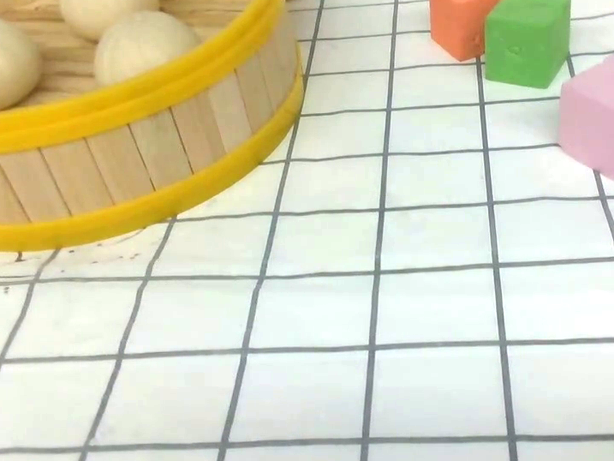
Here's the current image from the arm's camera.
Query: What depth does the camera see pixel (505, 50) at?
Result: 38.5 centimeters
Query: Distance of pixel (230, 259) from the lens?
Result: 33.4 centimeters
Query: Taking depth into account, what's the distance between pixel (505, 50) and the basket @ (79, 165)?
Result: 20.9 centimeters
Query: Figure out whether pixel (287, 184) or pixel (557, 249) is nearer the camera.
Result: Pixel (557, 249)
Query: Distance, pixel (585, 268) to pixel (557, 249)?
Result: 1.5 centimeters
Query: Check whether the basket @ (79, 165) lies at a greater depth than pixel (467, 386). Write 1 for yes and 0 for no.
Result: 1
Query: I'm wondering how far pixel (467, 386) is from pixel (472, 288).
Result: 4.6 centimeters
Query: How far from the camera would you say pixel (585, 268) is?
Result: 28.9 centimeters
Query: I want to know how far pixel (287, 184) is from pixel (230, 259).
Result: 5.3 centimeters
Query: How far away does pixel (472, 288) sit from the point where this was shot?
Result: 29.3 centimeters
